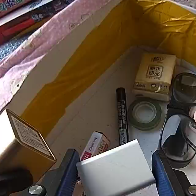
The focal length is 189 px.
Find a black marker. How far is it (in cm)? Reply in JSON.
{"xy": [121, 114], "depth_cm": 26.3}
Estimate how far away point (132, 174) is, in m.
0.104
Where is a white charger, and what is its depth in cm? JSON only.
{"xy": [115, 178], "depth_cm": 10.4}
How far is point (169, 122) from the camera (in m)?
0.254
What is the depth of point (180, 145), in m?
0.229
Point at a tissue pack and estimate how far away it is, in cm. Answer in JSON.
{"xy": [155, 76], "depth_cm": 26.6}
